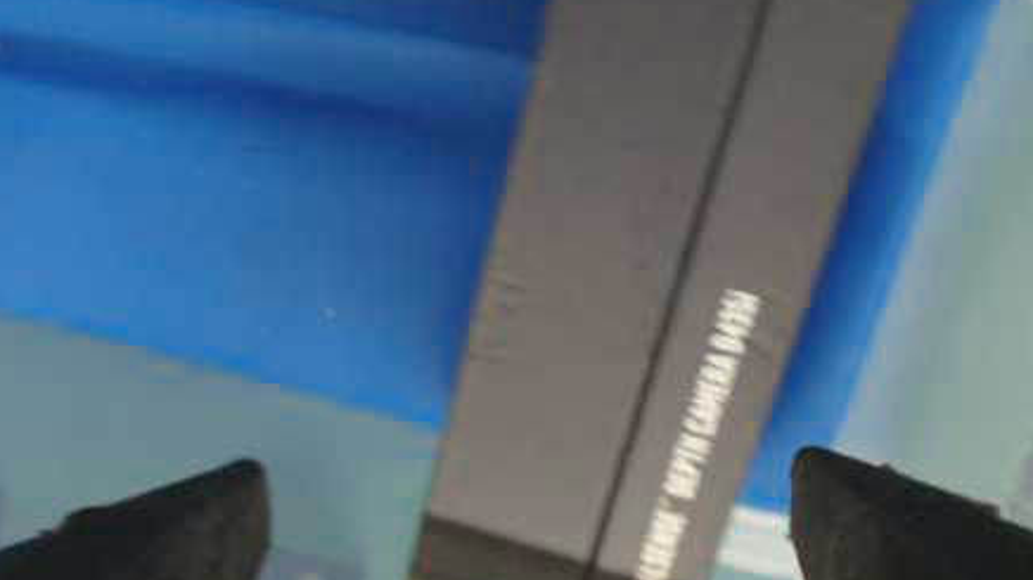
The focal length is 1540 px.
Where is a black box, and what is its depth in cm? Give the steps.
Pixel: (726, 13)
Opposite edges: (495, 244), (798, 322)
Span in the image = sqrt((798 - 495)^2 + (322 - 244)^2) = 313 px
Actual span: about 5.0 cm
Distance = focal length * actual span / span in the image = 1540 * 5.0 / 313 = 24.6 cm
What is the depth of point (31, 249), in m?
0.35
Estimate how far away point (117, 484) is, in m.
0.39
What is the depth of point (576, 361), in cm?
25.6
